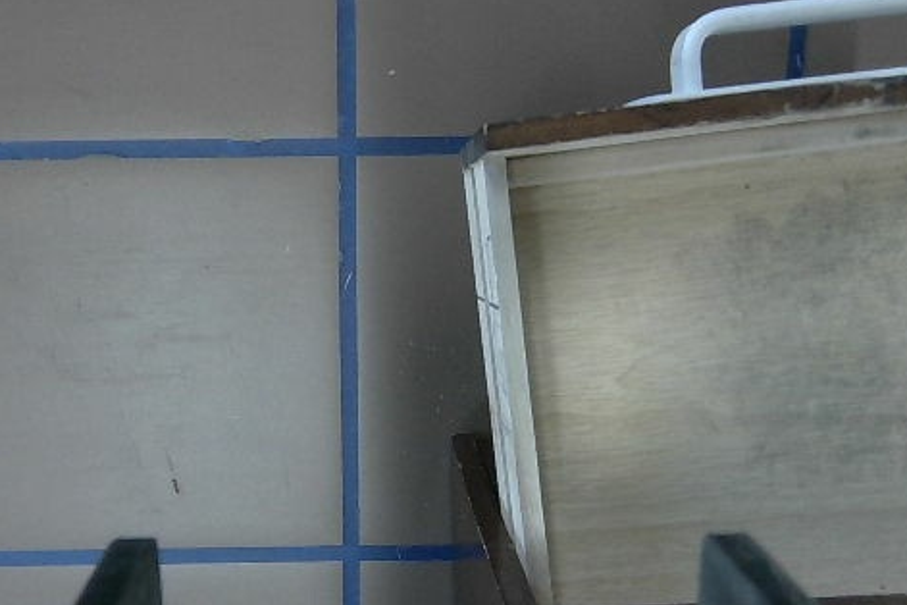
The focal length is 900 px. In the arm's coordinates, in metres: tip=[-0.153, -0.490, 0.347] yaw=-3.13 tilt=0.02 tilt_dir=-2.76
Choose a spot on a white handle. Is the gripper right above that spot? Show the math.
White handle: pixel (896, 0)
Spot straight below the gripper: (386, 271)
Error right in the image ~ 0.190 m
Error up in the image ~ 0.120 m
Image right, in the arm's axes = (cos(yaw), sin(yaw)) = (cos(-3.13), sin(-3.13)) = (-1.000, -0.012)
Image up, in the arm's axes = (-sin(yaw), cos(yaw)) = (0.012, -1.000)
Move = error right * image right + error up * image up = 0.190 * (-1.000, -0.012) + 0.120 * (0.012, -1.000) = (-0.189, -0.122) m
Target = tip + move = (-0.153, -0.490) + (-0.189, -0.122) = (-0.342, -0.612) m
Length of the move = sqrt((-0.189)**2 + (-0.122)**2) = 0.225 m
Lined up (within 0.02 m)? 0.225 >= 0.02, so no
